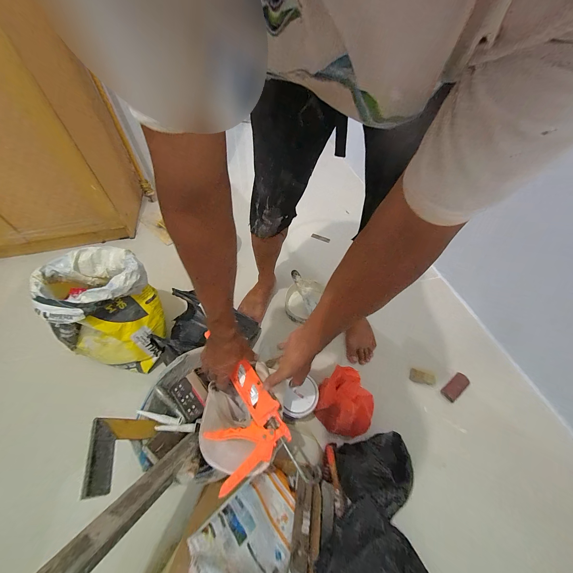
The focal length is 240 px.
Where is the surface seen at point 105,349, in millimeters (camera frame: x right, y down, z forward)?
(-548, 192, 730)

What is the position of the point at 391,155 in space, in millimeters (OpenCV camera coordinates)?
(234, -293, 540)

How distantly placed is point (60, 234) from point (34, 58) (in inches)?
24.48

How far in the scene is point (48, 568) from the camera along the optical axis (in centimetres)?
30.2

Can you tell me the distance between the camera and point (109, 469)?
1.407 feet

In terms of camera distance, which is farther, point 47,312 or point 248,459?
point 47,312

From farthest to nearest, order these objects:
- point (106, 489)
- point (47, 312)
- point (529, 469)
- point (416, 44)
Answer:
point (529, 469) → point (47, 312) → point (106, 489) → point (416, 44)

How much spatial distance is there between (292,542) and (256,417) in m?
0.264

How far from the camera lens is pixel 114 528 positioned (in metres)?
0.350

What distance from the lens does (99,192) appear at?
1075 mm

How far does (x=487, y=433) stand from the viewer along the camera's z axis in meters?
0.735

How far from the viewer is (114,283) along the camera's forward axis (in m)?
0.642

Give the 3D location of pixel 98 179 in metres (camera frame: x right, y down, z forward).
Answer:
(-0.846, -0.483, 1.087)

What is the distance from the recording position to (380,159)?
561 millimetres

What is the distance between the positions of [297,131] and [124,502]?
0.733 metres

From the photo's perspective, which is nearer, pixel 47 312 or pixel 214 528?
pixel 214 528

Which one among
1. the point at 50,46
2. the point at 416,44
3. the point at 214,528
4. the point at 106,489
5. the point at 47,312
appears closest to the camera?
the point at 416,44

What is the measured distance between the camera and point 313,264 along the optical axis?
1229 millimetres

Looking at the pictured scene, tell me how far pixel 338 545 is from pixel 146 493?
14.99 inches

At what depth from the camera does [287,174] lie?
1.857 ft

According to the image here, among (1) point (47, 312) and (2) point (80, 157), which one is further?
(2) point (80, 157)

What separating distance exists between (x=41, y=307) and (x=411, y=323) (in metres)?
1.230

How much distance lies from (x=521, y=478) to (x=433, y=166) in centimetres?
93.3
